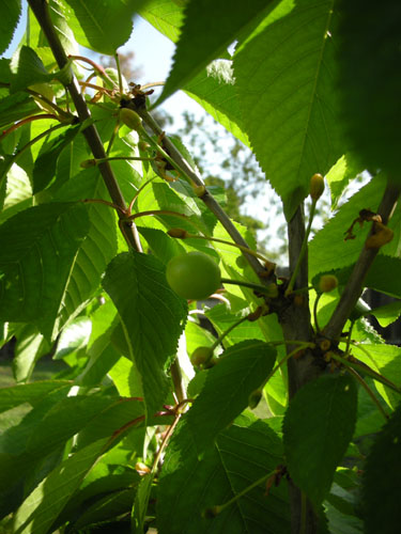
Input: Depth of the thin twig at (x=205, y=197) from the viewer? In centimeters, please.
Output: About 24.7 centimeters.
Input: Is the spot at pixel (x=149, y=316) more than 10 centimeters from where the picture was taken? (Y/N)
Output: Y.
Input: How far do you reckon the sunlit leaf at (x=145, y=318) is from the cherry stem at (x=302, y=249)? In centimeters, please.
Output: About 6.1 centimeters.
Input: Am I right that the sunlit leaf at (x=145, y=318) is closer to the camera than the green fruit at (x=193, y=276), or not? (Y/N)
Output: N.
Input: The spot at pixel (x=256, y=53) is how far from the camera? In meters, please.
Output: About 0.222 meters.
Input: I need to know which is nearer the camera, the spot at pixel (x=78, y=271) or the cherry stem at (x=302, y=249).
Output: The cherry stem at (x=302, y=249).
